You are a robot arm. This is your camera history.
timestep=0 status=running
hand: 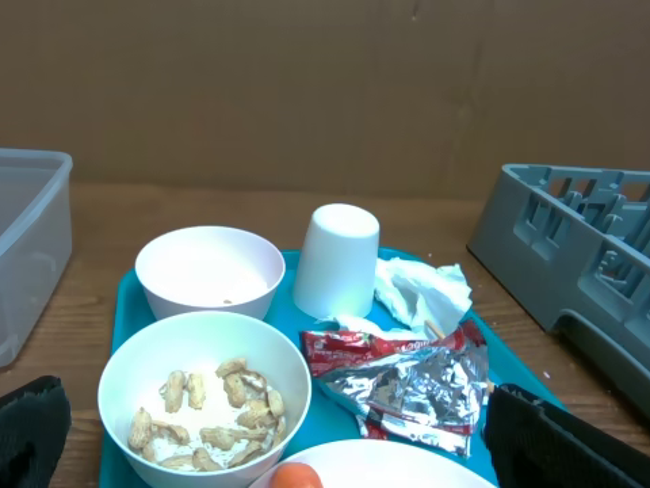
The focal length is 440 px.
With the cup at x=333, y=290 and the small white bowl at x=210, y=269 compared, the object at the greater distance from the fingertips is the small white bowl.
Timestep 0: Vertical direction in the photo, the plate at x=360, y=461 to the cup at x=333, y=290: up.
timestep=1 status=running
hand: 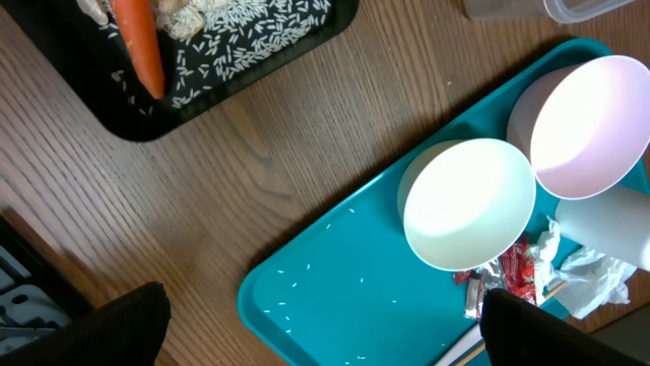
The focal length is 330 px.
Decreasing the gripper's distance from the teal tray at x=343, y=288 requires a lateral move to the right.
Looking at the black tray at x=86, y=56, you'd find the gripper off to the right in this shot.
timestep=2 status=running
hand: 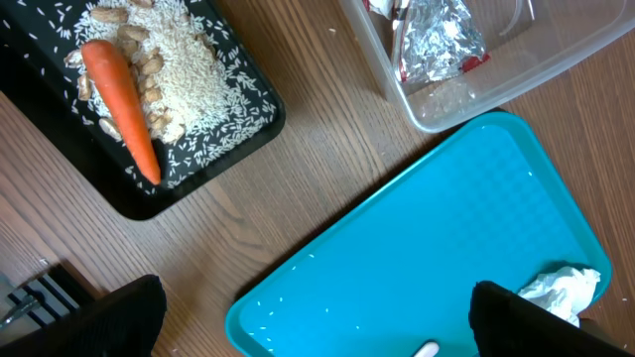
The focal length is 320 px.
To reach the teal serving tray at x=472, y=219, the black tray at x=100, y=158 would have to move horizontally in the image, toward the right.
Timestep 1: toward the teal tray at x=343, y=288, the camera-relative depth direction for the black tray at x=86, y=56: farther
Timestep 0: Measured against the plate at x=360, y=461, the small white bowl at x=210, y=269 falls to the left in the image.
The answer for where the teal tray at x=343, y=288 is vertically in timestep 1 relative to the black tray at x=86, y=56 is down.
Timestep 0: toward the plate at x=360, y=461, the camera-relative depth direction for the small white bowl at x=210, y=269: closer
